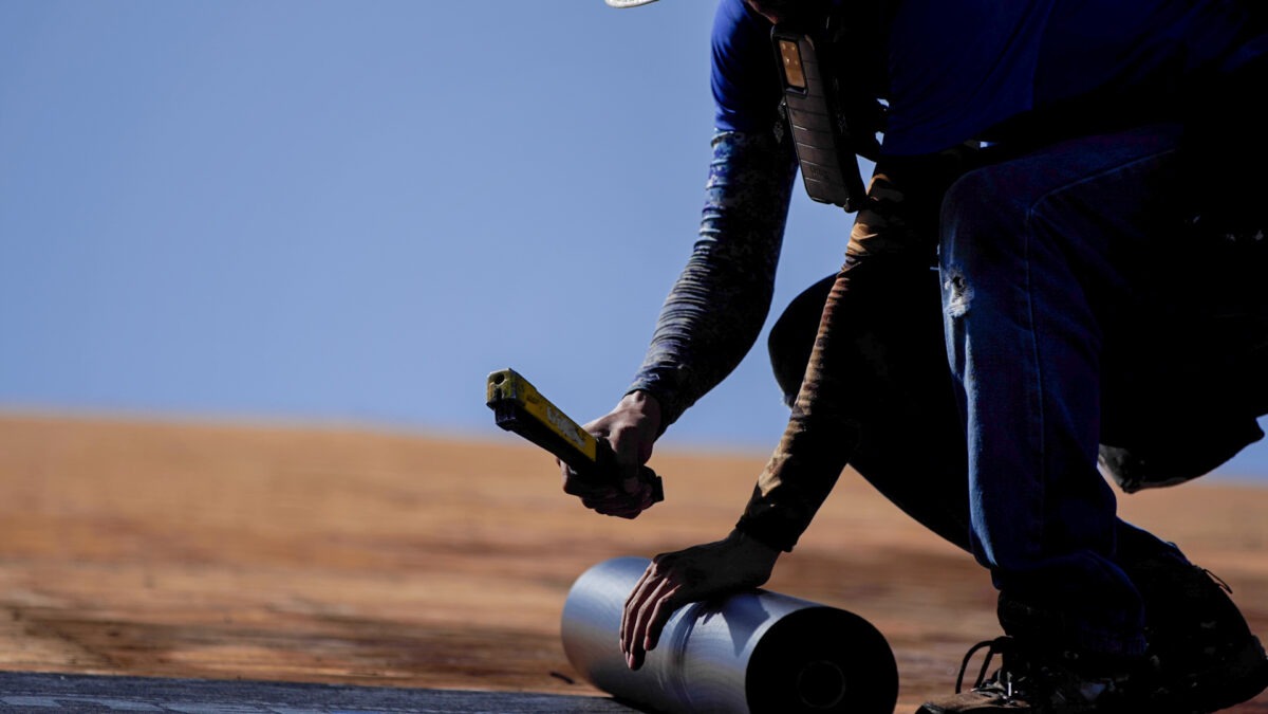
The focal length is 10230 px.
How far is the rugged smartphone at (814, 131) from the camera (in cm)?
1015.4
